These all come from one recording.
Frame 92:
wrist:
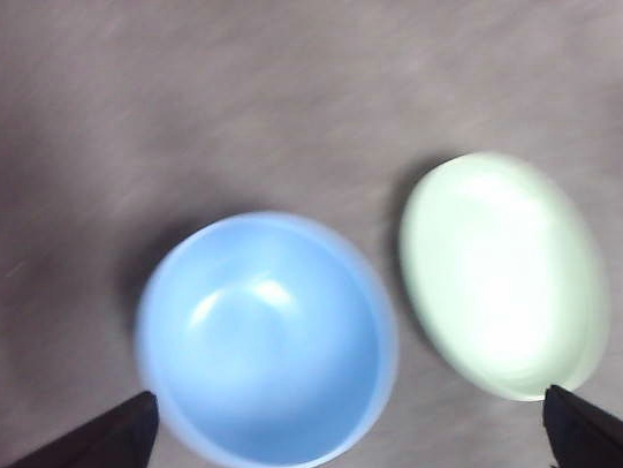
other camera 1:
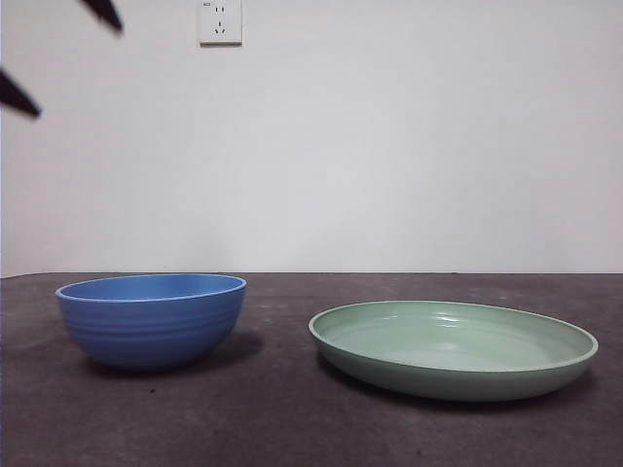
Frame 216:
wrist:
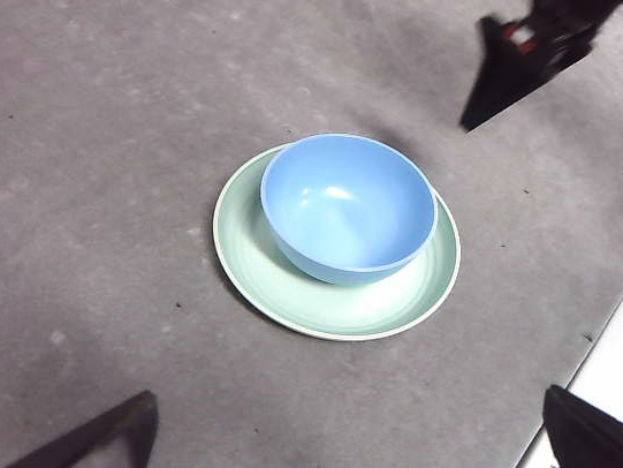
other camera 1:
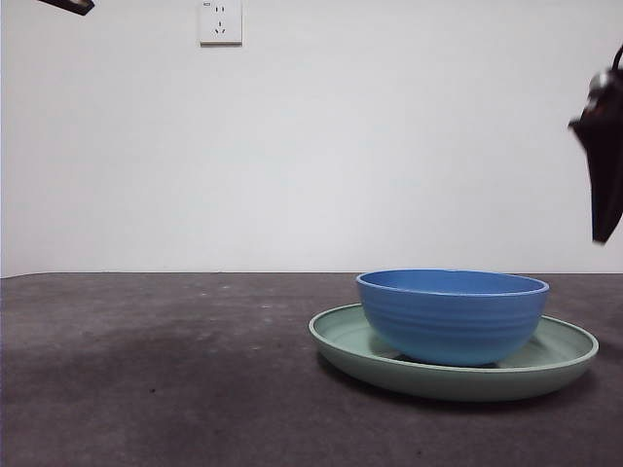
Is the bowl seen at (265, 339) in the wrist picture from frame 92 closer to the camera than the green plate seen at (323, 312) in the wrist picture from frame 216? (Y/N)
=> Y
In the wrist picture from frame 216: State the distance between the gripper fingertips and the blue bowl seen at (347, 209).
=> about 0.346 m
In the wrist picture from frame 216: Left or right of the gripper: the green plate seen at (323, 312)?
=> left
